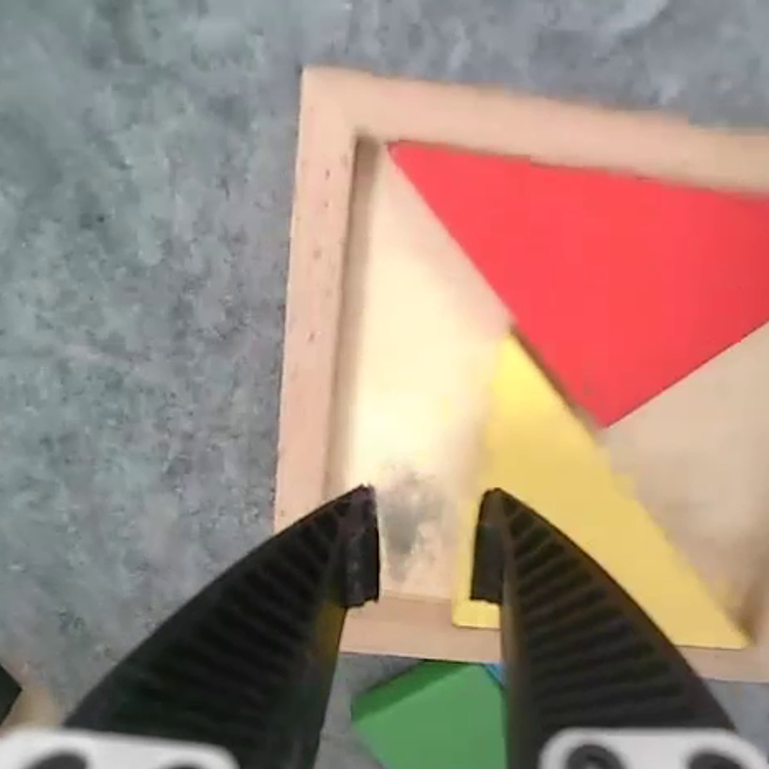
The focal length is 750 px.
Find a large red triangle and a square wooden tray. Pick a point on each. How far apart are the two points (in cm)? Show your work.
Large red triangle: at (631, 279), depth ≈ 14.6 cm
Square wooden tray: at (382, 379), depth ≈ 15.6 cm
Gap across the image ≈ 5.3 cm
Depth gap = 15.6 − 14.6 = 1.0 cm
Distance = √(gap across the image² + depth gap²) = √(5.3² + 1.0²) = 5.4 cm
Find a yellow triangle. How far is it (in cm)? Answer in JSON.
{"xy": [544, 456], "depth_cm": 16.1}
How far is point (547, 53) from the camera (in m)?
0.137
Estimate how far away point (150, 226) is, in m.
0.145
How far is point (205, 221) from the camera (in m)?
0.145
